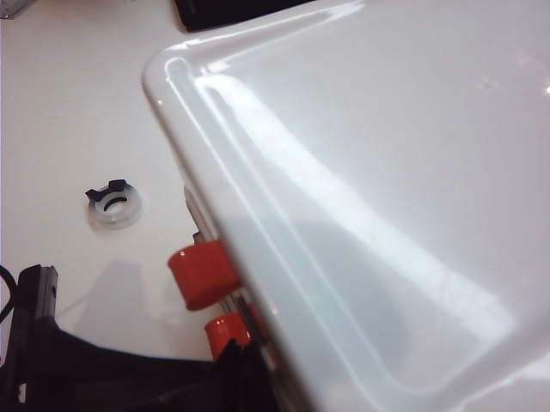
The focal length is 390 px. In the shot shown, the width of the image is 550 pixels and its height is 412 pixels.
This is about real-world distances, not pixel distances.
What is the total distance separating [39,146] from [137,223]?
7.43 inches

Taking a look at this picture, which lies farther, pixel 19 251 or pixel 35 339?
pixel 19 251

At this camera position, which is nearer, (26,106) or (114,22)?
(26,106)

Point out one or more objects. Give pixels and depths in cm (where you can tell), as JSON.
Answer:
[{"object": "table", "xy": [61, 112], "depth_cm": 50.9}, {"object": "transparent tape", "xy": [113, 206]}]

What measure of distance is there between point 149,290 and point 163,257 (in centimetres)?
3.4

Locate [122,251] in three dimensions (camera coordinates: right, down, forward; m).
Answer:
(-0.149, 0.044, 0.370)

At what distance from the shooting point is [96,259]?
14.38 inches

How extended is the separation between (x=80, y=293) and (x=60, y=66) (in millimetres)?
395

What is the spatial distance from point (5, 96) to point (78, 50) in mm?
130

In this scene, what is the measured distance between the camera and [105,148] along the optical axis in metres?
0.460

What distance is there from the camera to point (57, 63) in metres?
0.582

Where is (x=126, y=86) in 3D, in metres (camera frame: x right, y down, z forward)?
(-0.209, -0.162, 0.537)

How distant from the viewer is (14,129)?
19.41 inches

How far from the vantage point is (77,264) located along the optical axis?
1.191 ft

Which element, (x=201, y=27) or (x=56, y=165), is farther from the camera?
(x=201, y=27)

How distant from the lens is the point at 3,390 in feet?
0.498

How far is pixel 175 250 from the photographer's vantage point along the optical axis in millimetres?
367

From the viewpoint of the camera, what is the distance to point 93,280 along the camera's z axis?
35.2 cm
